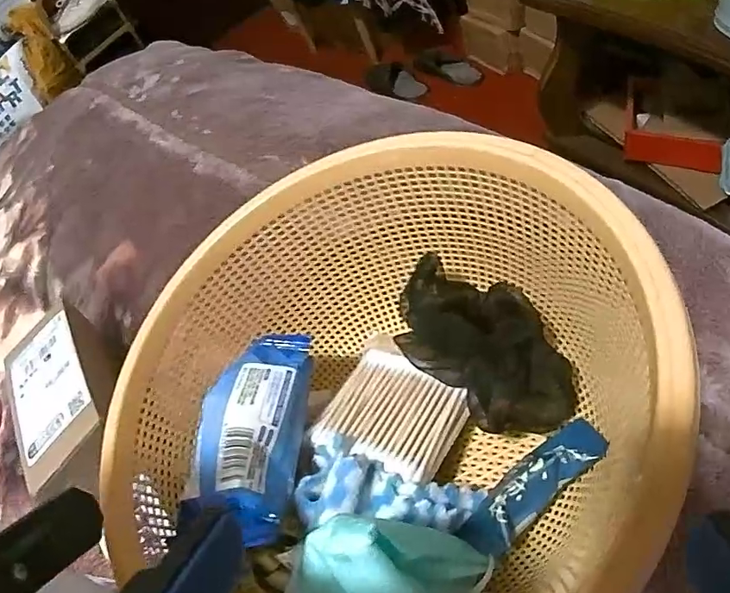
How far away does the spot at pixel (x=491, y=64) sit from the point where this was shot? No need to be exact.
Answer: roughly 1384 millimeters
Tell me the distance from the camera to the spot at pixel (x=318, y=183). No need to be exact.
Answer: roughly 294 millimeters
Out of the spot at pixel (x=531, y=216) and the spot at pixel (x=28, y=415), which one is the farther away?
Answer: the spot at pixel (x=28, y=415)
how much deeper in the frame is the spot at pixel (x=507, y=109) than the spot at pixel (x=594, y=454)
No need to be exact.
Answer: roughly 1056 millimeters
